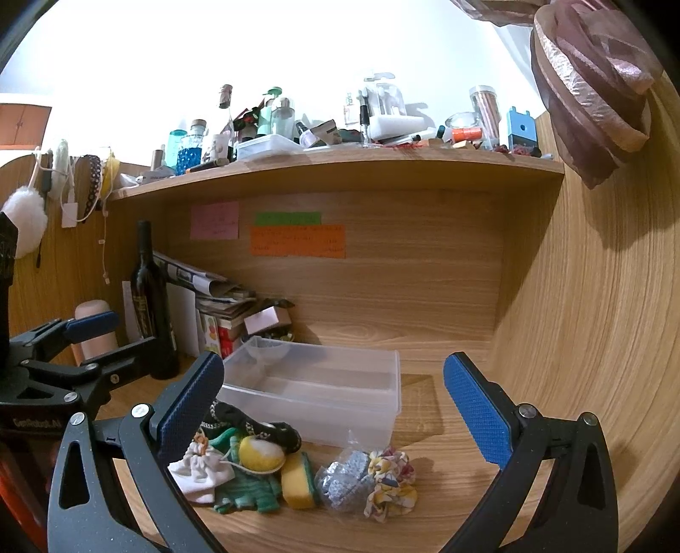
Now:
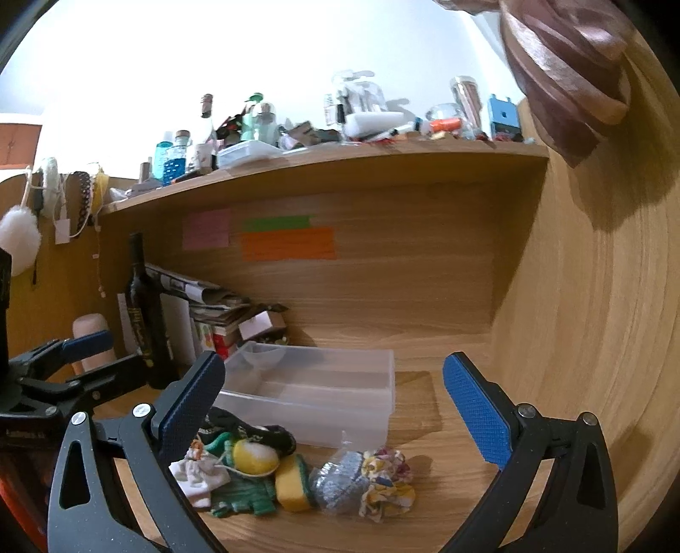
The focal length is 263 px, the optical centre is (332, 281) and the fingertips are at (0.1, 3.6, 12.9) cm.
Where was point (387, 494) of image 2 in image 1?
[392, 494]
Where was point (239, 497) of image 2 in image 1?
[243, 494]
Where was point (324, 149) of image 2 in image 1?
[346, 149]
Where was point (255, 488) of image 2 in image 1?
[259, 485]
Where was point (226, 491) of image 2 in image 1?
[230, 487]
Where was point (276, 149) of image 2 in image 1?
[297, 146]
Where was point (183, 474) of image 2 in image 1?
[187, 469]
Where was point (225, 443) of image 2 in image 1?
[230, 439]
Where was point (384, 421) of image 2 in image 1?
[389, 422]
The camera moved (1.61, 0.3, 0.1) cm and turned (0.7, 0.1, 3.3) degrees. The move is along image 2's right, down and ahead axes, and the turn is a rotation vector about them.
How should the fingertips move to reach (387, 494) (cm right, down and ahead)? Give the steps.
Same point in image 1: (392, 494)
Lens distortion: too large to triangulate
Depth ≈ 16.7 cm
Right of the camera ≈ 4.7 cm
Down from the camera ≈ 18.3 cm
Offset = (right, down, depth) - fingertips = (4.7, 18.3, 16.7) - (0.1, 3.6, 12.9) = (4.6, 14.7, 3.8) cm
If I closed now, would that point be between the fingertips? no
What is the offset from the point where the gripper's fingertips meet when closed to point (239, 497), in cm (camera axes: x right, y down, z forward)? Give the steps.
Same point in image 1: (243, 494)
Lens distortion: too large to triangulate
Depth ≈ 18.3 cm
Right of the camera ≈ -9.3 cm
Down from the camera ≈ 21.6 cm
Offset = (right, down, depth) - fingertips = (-9.3, 21.6, 18.3) - (0.1, 3.6, 12.9) = (-9.4, 18.0, 5.4) cm
If I closed now, would that point be between the fingertips? no
